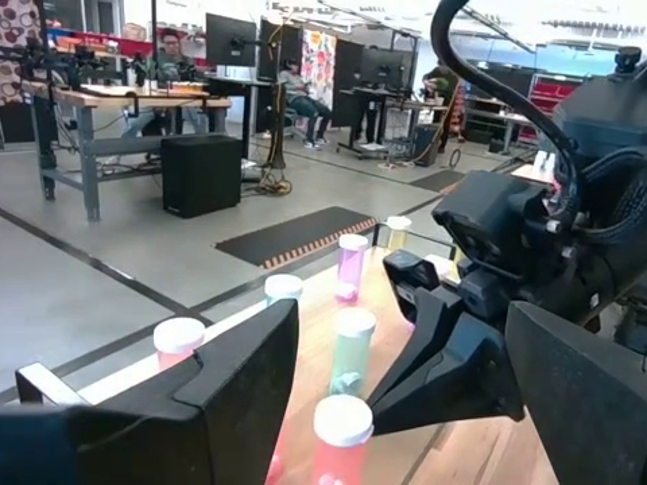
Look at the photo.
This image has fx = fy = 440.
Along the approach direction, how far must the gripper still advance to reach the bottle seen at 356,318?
~15.5 centimeters.
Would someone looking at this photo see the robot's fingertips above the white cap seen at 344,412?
Yes.
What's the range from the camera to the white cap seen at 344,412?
~20.2 centimeters.
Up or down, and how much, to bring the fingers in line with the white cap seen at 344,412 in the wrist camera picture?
Down: 8.6 centimeters.
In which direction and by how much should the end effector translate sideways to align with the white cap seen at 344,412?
Left: 2.3 centimeters.
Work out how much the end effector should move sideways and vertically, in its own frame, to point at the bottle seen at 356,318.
Left: 2.1 centimeters, down: 8.6 centimeters.
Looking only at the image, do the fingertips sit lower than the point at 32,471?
No.
